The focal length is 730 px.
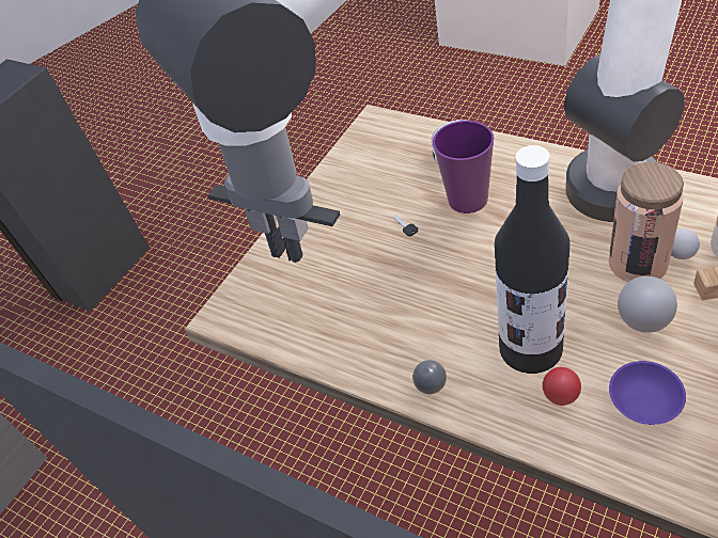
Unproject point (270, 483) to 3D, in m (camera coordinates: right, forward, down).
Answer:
(-0.065, 0.545, 0.159)

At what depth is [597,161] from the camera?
94.7 cm

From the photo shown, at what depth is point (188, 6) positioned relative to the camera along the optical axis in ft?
1.700

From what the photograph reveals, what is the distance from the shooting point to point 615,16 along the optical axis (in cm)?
80.9

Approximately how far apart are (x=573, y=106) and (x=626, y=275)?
0.226m

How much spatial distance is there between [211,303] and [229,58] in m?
0.542

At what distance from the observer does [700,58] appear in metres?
2.462

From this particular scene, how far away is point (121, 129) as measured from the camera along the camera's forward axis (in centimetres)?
275.1

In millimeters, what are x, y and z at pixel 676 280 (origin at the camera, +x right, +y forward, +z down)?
(400, 897, 14)

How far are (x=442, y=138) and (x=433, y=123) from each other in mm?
190

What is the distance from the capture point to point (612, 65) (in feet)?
2.766

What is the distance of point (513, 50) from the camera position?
261.8 cm

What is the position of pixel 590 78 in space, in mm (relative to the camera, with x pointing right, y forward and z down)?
(287, 892, -237)

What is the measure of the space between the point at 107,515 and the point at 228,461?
4.354 ft

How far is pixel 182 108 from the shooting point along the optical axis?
2779 millimetres

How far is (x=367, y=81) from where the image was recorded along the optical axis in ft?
8.844
